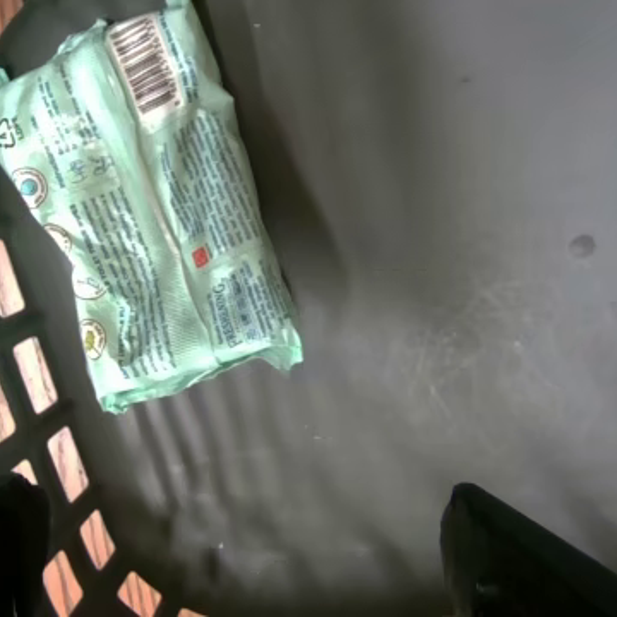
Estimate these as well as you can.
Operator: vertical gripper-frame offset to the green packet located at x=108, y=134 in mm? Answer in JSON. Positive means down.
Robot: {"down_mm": -46}
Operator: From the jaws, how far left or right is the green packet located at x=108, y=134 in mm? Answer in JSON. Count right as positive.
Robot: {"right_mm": -38}
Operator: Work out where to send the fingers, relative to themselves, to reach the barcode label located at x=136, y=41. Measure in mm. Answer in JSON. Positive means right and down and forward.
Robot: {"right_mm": -29, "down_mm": -71, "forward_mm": 105}
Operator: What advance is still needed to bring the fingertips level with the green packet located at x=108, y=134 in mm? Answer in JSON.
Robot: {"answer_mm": 102}
